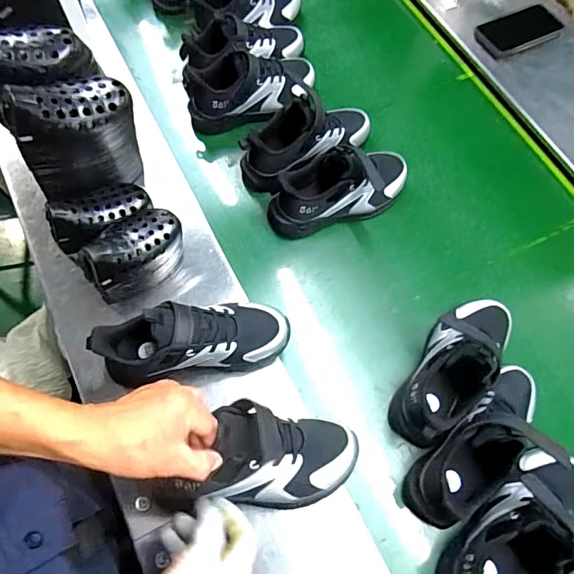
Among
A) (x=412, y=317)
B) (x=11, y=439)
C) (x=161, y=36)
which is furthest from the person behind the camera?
(x=161, y=36)

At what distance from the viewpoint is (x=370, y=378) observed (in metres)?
0.61

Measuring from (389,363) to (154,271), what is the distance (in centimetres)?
33.6

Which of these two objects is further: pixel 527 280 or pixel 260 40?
pixel 260 40

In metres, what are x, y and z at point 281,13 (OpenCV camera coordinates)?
(-0.010, -0.499, 0.807)

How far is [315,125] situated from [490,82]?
1.315 ft

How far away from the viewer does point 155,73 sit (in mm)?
990

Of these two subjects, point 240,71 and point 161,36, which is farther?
point 161,36

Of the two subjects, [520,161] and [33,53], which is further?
[520,161]

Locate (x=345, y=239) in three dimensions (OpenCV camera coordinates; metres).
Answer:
(0.090, -0.072, 0.676)

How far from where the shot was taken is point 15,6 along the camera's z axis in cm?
55.3

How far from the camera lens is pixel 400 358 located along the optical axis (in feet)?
2.01

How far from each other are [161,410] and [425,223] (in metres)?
0.49

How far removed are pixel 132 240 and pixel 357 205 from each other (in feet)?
1.05

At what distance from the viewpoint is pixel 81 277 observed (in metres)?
0.61

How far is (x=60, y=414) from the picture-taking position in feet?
1.16

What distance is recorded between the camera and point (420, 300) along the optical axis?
0.64 metres

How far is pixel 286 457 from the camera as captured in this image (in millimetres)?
462

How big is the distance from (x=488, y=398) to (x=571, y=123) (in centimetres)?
54.9

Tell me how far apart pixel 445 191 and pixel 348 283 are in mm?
232

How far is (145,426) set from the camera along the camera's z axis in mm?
375

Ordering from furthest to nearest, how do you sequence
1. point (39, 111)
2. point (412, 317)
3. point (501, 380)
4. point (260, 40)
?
1. point (260, 40)
2. point (412, 317)
3. point (501, 380)
4. point (39, 111)

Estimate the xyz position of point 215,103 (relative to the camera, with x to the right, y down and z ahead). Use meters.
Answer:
(-0.112, -0.286, 0.695)
